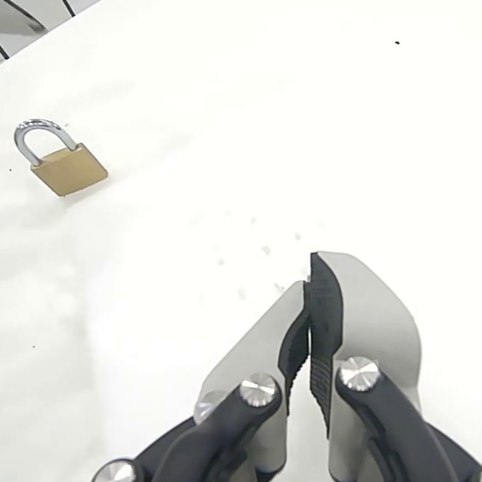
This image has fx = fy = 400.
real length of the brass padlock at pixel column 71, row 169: 6 cm
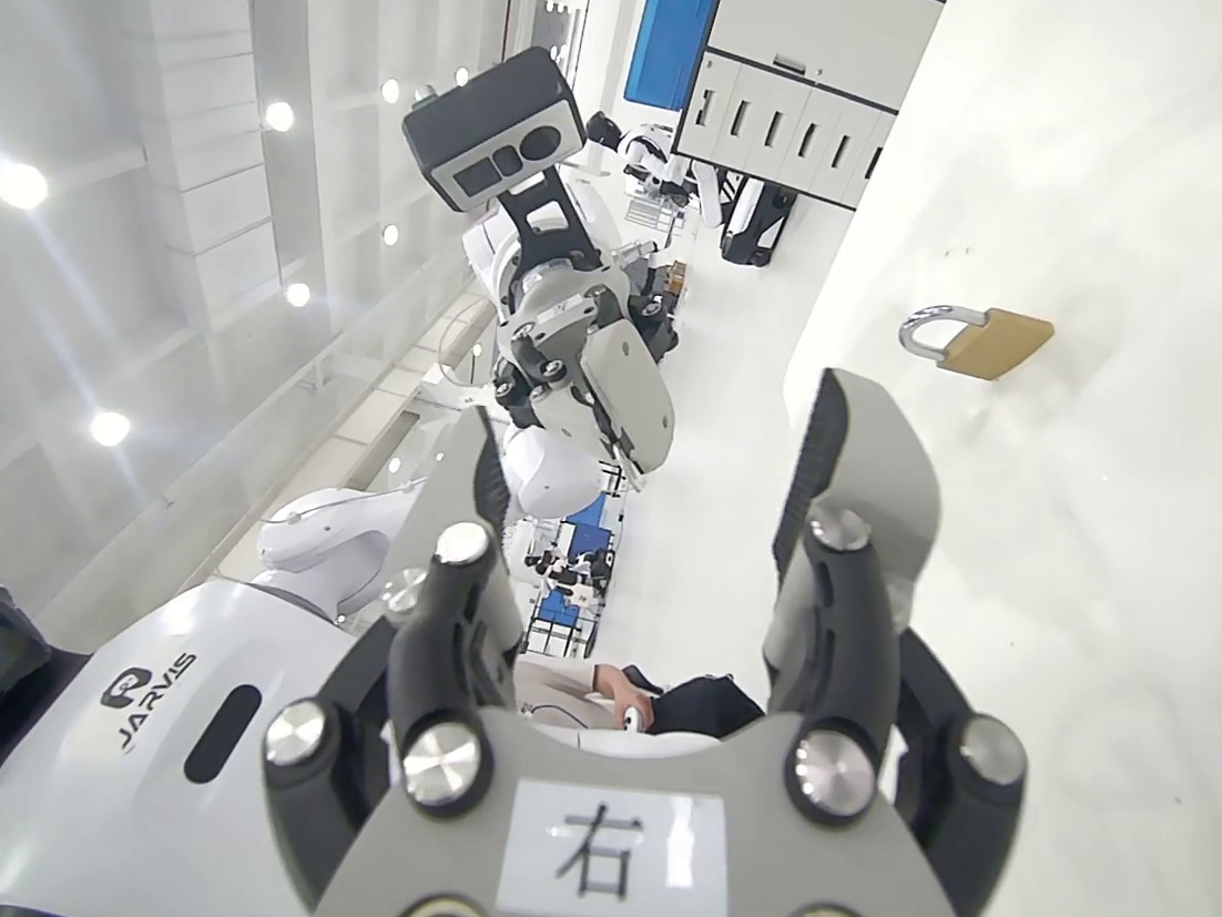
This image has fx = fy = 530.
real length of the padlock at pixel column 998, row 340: 6 cm
